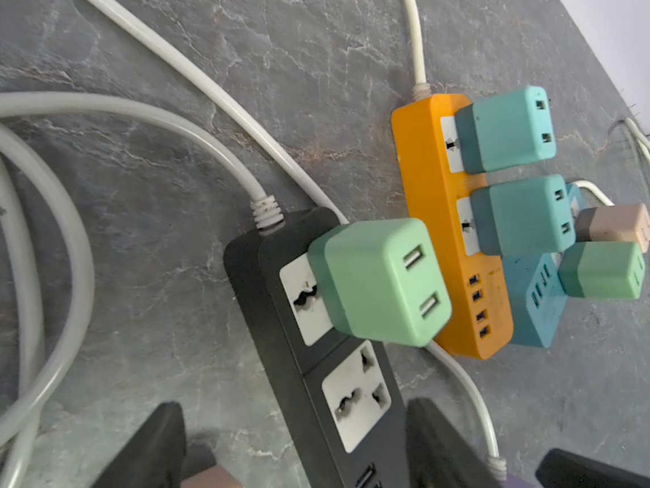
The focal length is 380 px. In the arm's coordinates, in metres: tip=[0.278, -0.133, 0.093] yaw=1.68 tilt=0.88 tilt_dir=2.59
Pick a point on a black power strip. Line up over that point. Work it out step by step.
Black power strip: at (358, 479)
Spot straight below the gripper: (169, 370)
Error right in the image ≈ 0.076 m
Error up in the image ≈ -0.047 m
Image right, in the arm's axes = (cos(yaw), sin(yaw)) = (cos(1.68), sin(1.68)) = (-0.109, 0.994)
Image up, in the arm's axes = (-sin(yaw), cos(yaw)) = (-0.994, -0.109)
Move = error right × image right + error up × image up = 0.076 × (-0.109, 0.994) + (-0.047) × (-0.994, -0.109) = (0.038, 0.081) m
Target = tip + move = (0.278, -0.133) + (0.038, 0.081) = (0.316, -0.052) m
Distance to move = √(0.038² + 0.081²) = 0.089 m
Lined up to begin with (within 0.02 m)? 0.089 ≥ 0.02, so no
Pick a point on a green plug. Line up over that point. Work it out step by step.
Green plug: at (373, 262)
Spot straight below the gripper: (169, 370)
Error right in the image ≈ 0.046 m
Error up in the image ≈ 0.039 m
Image right, in the arm's axes = (cos(yaw), sin(yaw)) = (cos(1.68), sin(1.68)) = (-0.109, 0.994)
Image up, in the arm's axes = (-sin(yaw), cos(yaw)) = (-0.994, -0.109)
Move = error right × image right + error up × image up = 0.046 × (-0.109, 0.994) + 0.039 × (-0.994, -0.109) = (-0.044, 0.041) m
Target = tip + move = (0.278, -0.133) + (-0.044, 0.041) = (0.234, -0.092) m
Distance to move = √((-0.044)² + 0.041²) = 0.060 m
Lined up to begin with (within 0.02 m)? 0.060 ≥ 0.02, so no
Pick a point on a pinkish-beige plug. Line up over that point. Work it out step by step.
Pinkish-beige plug: at (610, 222)
Spot straight below the gripper: (169, 370)
Error right in the image ≈ 0.347 m
Error up in the image ≈ 0.078 m
Image right, in the arm's axes = (cos(yaw), sin(yaw)) = (cos(1.68), sin(1.68)) = (-0.109, 0.994)
Image up, in the arm's axes = (-sin(yaw), cos(yaw)) = (-0.994, -0.109)
Move = error right × image right + error up × image up = 0.347 × (-0.109, 0.994) + 0.078 × (-0.994, -0.109) = (-0.115, 0.336) m
Target = tip + move = (0.278, -0.133) + (-0.115, 0.336) = (0.163, 0.203) m
Distance to move = √((-0.115)² + 0.336²) = 0.355 m
Lined up to begin with (within 0.02 m)? 0.355 ≥ 0.02, so no
